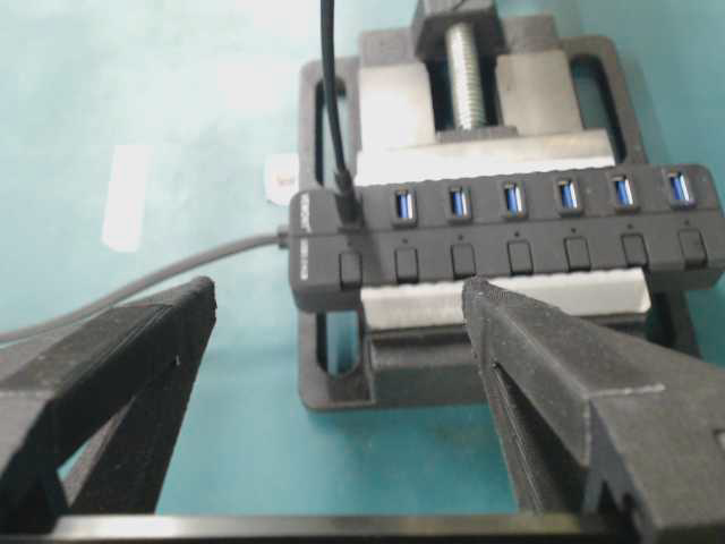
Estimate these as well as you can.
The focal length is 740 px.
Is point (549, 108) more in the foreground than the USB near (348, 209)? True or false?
False
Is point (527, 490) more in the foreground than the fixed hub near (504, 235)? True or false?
True
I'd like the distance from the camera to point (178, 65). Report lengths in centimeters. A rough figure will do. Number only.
40
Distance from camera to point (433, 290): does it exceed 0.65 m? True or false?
False
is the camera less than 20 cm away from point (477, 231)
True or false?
False
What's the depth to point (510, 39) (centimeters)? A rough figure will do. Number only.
35
